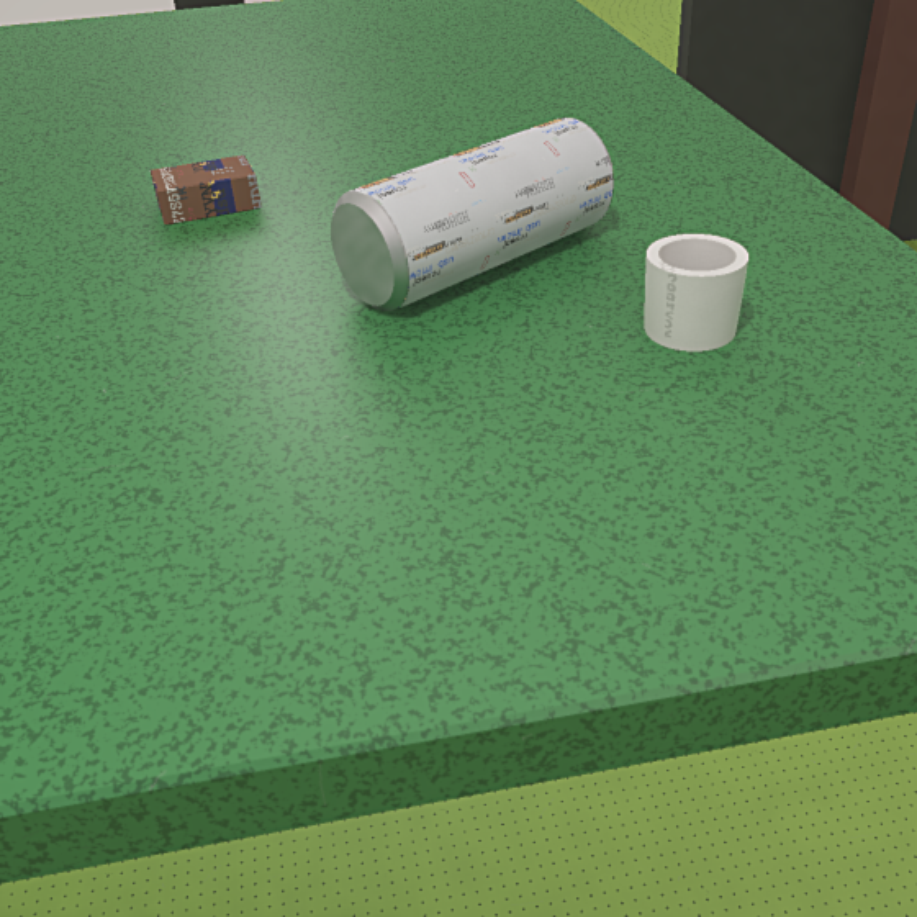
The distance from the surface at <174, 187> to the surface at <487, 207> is 7 inches.
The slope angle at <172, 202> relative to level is 90 deg.
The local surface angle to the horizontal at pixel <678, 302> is 88 deg.
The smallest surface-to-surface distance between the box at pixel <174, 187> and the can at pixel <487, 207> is 4 inches.
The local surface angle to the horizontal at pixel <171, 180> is 1 deg.
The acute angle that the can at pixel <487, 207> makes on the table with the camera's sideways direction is 41 deg.
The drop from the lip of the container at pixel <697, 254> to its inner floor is 1 inch.
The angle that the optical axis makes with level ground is 36 deg.
